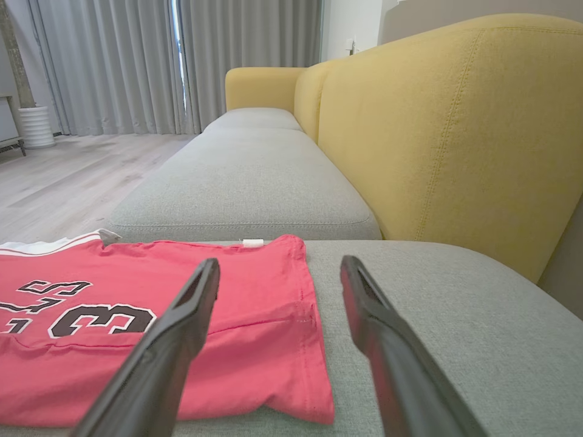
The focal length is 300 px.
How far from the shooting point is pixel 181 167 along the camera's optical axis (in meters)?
0.776

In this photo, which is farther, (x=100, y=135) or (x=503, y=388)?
(x=100, y=135)

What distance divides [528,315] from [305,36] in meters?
3.506

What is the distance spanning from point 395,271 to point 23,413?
0.347m

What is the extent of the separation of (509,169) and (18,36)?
4.058 m

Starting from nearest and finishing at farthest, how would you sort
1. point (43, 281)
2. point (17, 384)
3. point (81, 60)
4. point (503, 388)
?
point (17, 384) < point (503, 388) < point (43, 281) < point (81, 60)

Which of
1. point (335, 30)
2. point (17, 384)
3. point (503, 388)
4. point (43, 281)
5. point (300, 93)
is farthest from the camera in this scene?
point (335, 30)

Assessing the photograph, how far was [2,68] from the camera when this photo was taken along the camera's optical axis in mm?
2532

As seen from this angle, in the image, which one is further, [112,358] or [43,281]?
[43,281]

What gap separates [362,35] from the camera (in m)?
1.874

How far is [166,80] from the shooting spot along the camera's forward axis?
324.6 cm

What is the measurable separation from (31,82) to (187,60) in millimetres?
1574

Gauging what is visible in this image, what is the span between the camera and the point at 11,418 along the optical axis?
0.498 feet

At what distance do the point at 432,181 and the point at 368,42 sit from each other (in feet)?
5.038

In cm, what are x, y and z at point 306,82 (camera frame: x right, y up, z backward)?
(8.9, 83.9, -192.7)

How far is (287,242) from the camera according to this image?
36.9 cm

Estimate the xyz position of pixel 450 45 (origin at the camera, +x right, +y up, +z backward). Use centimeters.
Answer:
(24.8, 27.0, -49.3)

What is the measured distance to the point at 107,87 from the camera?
321.3cm

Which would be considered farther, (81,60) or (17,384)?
(81,60)

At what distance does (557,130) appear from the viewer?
476mm

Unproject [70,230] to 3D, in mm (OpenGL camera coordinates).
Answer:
(-930, -51, -1202)

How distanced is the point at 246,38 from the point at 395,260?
3414mm

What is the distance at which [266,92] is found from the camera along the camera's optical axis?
2569 mm
